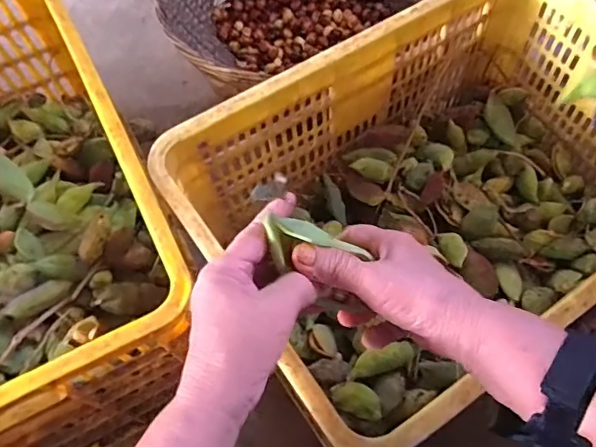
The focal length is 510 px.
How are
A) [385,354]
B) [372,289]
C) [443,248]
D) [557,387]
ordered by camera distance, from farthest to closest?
[443,248] > [385,354] > [372,289] > [557,387]

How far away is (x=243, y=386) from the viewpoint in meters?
0.292

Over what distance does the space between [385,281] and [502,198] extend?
472 mm

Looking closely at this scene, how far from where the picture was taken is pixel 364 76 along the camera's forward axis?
67.9 centimetres

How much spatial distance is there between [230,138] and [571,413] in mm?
476

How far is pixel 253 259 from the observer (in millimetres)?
338

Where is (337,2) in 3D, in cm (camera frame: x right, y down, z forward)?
(8.2, -44.4, 104.7)

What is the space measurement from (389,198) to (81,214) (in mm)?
422

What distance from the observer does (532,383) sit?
28.4cm

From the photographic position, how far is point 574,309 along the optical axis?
456mm

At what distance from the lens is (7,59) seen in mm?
839

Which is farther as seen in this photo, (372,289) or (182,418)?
(372,289)

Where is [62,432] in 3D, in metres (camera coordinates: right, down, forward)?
(-0.267, 0.238, 0.598)

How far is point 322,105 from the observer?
0.680 meters

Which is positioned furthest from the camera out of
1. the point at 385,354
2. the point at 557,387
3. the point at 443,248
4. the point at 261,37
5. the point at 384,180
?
the point at 261,37

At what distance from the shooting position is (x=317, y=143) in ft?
2.432

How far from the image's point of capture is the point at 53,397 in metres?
0.511

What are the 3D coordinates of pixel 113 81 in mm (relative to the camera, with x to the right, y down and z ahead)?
(-358, -278, 1045)

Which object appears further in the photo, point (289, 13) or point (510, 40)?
point (289, 13)

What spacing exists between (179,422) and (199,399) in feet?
0.051

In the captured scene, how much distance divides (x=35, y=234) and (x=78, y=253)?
0.217 feet

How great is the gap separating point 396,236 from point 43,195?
20.49 inches
